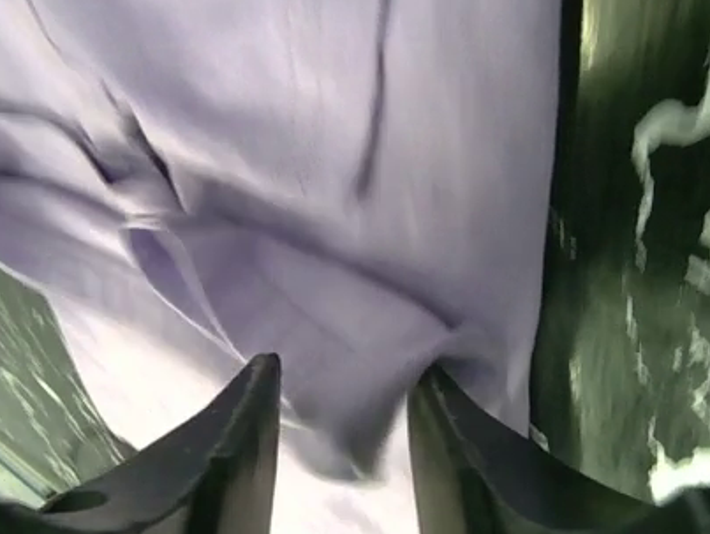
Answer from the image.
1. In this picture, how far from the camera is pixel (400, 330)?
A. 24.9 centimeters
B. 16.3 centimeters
B
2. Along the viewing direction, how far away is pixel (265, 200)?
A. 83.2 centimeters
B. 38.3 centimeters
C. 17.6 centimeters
C
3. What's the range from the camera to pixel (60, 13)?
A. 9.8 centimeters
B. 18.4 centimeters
B
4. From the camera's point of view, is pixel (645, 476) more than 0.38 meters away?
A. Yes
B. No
B
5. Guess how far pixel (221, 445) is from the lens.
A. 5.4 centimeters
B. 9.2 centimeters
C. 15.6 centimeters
B
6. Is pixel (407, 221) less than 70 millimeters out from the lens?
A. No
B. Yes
A
